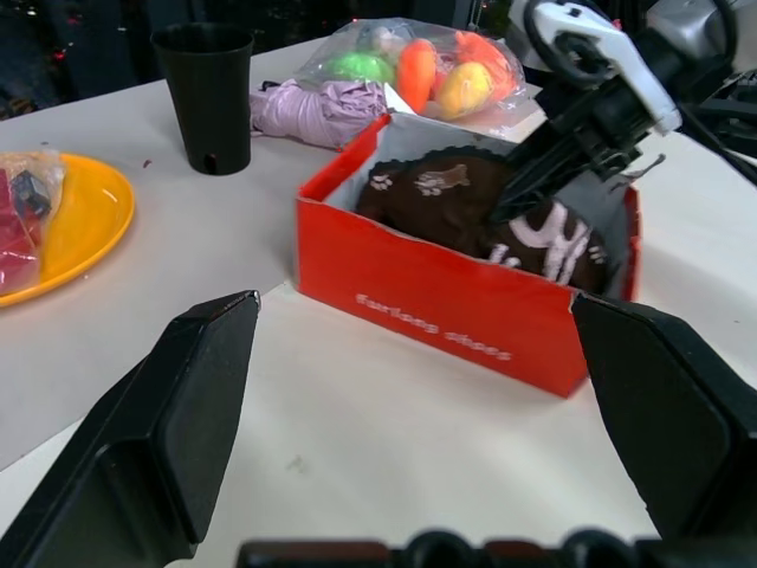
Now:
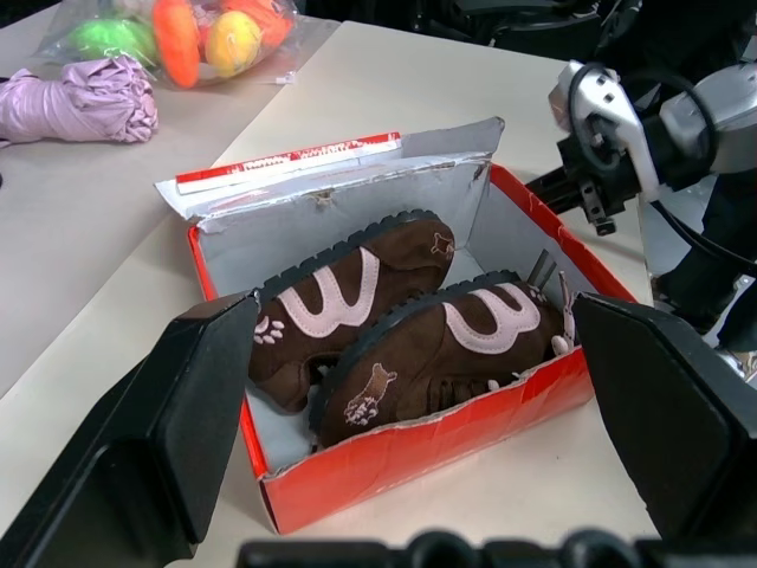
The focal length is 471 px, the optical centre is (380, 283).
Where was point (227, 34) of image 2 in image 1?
[464, 80]
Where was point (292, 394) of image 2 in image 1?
moved
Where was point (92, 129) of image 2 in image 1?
[329, 136]
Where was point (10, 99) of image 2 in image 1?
[277, 100]
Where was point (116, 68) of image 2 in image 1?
[365, 90]
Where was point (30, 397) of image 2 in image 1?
hidden
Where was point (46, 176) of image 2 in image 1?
[282, 166]
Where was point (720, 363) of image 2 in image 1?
on the gripper
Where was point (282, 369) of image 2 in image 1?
moved
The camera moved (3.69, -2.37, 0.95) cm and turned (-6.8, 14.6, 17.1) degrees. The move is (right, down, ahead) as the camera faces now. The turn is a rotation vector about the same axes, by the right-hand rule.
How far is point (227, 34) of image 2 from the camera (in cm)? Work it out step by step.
Match in image 1: (464, 80)
Lens distortion: small
Corrected for the turn = (464, 80) rotated by (6.8, -14.6, -17.1) degrees = (270, 11)
Parallax in x = 270 - 227 = 43 px
Pixels from centre = 270 - 380 = -110 px
Depth = (focal length * move right - pixels from centre * move ahead) / parallax = (471 * 3.69 - (-110) * 0.95) / 43 = (1737.99 - (-104.5)) / 43 = 1842.49 / 43 = 42.8 cm
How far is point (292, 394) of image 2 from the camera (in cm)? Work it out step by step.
Match in image 1: it moved, so can't triangulate
Depth: about 22.3 cm
